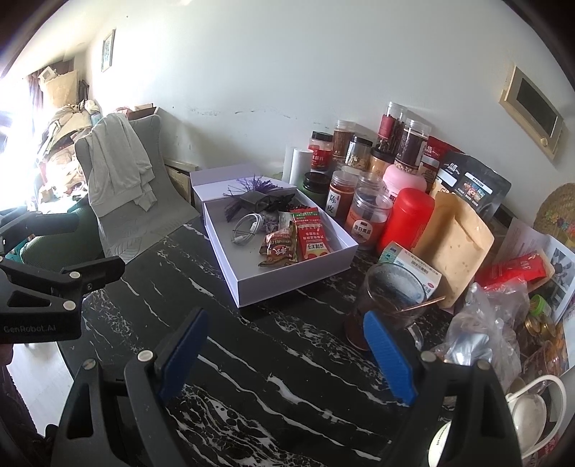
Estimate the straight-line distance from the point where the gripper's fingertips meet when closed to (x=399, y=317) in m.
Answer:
0.154

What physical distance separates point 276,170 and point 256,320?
1.892 ft

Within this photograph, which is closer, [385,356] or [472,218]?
[385,356]

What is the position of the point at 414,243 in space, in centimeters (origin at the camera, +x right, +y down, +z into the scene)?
(24.7, -0.9, 37.1)

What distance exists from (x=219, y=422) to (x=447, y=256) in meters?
0.435

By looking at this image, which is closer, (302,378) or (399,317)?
(399,317)

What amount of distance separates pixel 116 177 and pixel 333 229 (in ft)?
2.915

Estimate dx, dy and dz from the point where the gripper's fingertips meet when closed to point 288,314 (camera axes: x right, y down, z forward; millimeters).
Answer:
(3, 63, 195)

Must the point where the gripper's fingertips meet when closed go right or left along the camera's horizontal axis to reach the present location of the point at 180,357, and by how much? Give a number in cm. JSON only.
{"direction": "left", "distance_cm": 4.4}

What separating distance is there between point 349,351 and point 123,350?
330 mm

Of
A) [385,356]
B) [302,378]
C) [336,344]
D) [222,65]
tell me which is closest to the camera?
[385,356]

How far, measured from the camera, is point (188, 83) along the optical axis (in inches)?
27.88

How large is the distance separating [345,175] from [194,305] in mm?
406

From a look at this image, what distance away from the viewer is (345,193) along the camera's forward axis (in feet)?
1.530

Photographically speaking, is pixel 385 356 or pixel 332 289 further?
pixel 332 289

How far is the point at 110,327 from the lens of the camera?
24.8 centimetres

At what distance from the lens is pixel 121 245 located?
71.6cm

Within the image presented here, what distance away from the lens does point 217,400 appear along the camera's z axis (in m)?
0.212

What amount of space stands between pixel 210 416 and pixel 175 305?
0.176 meters

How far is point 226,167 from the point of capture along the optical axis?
2.139 ft

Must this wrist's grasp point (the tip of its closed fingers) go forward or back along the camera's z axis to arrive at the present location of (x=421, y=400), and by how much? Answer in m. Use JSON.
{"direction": "back", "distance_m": 0.081}

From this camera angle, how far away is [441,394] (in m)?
0.049

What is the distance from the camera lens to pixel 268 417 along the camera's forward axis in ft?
0.672

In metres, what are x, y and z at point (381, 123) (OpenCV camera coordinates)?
(0.244, -0.319, 0.459)

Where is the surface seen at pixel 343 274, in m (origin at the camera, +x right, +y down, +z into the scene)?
(0.109, 0.048, 0.401)

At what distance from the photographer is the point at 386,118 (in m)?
0.440

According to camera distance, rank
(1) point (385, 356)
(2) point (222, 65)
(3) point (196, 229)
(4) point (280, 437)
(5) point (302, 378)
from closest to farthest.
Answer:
(1) point (385, 356) → (4) point (280, 437) → (5) point (302, 378) → (3) point (196, 229) → (2) point (222, 65)
